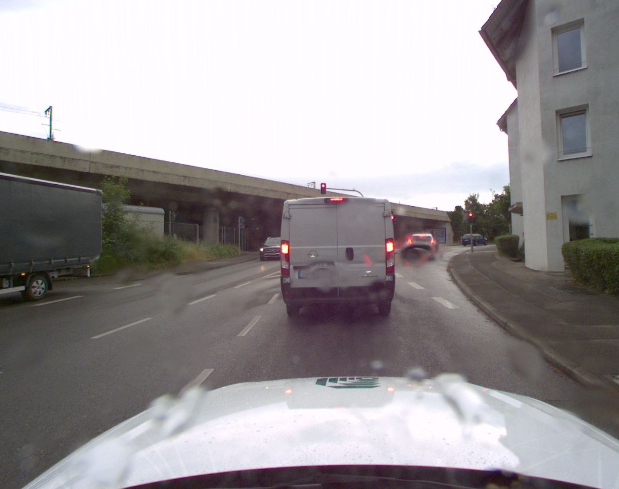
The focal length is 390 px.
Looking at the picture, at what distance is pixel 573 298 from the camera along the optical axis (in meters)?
7.48

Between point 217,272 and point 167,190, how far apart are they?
1841cm

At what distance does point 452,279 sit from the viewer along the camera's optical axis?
12.6 m

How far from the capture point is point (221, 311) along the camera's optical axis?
331 inches

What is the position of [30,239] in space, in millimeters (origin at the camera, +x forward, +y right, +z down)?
(10755, -7224, -159)

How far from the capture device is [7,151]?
24.6 m

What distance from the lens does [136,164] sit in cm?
2992

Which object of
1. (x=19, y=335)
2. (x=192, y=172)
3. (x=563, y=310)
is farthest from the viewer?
(x=192, y=172)

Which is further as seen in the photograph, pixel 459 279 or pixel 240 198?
pixel 240 198

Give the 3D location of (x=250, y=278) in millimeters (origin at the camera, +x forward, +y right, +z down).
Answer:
(14875, -2168, 1236)

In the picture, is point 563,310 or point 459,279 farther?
point 459,279

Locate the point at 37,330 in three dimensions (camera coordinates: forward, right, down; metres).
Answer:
(7.33, -4.75, 1.49)

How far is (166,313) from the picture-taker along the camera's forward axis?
840 cm

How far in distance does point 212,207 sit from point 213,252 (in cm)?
1243

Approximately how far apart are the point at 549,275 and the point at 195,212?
40615mm

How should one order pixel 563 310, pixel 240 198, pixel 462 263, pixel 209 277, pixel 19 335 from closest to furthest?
1. pixel 563 310
2. pixel 19 335
3. pixel 209 277
4. pixel 462 263
5. pixel 240 198

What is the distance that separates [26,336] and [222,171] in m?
29.7

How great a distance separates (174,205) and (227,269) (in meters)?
21.0

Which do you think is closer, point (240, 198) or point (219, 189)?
point (219, 189)

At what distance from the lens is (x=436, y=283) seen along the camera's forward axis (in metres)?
11.6

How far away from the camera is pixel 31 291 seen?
1101cm

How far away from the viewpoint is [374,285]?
671 centimetres

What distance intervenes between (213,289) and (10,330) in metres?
5.42
